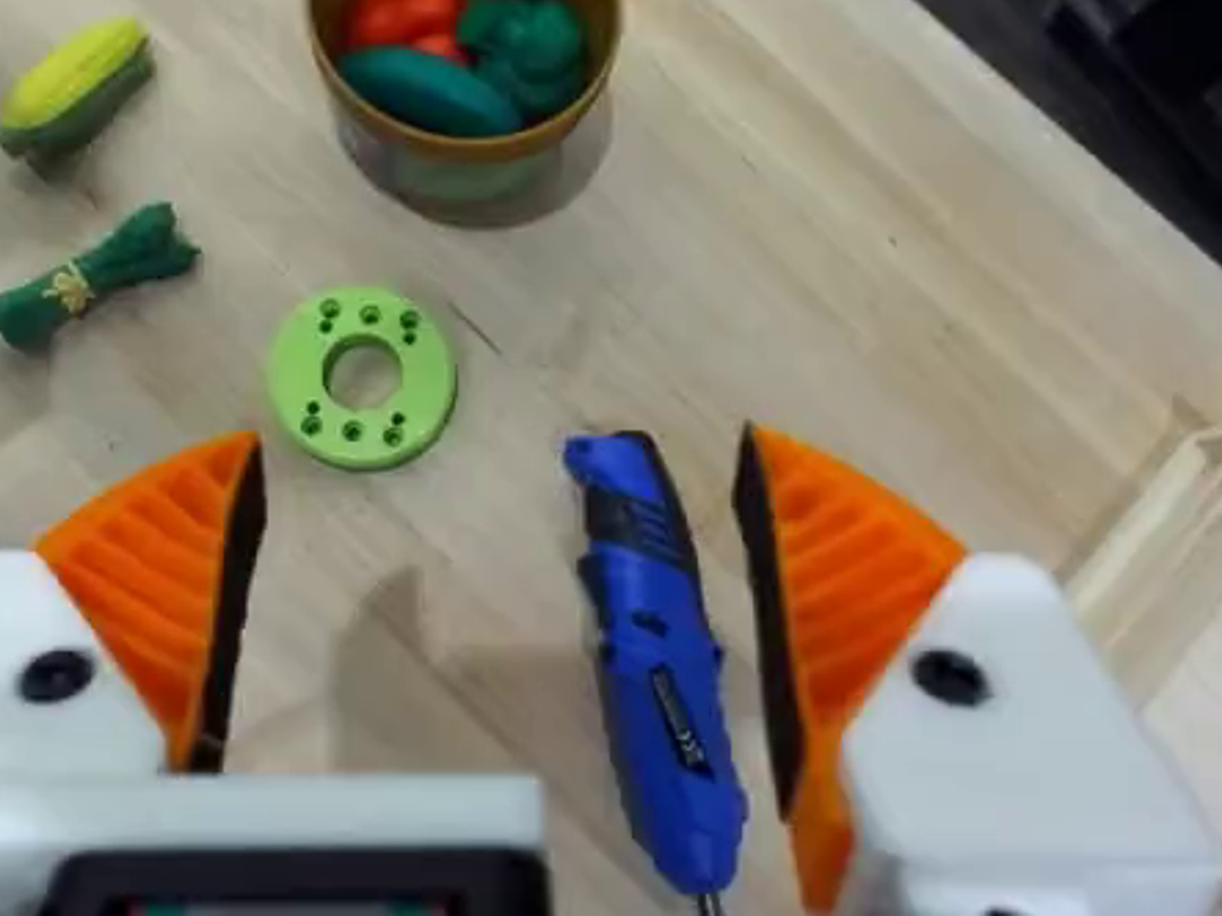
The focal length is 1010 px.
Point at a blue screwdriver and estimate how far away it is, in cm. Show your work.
Location: (660, 658)
Edges: (603, 683), (717, 662)
Size in pixels = √((717 - 603)² + (683 - 662)²) = 116 px
Physical size ≈ 5.1 cm
Depth = focal length · physical size / size in pixels = 1010 · 5.1 / 116 = 44.4 cm
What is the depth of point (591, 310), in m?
0.52
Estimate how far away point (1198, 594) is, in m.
0.46
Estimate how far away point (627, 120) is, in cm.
53.9
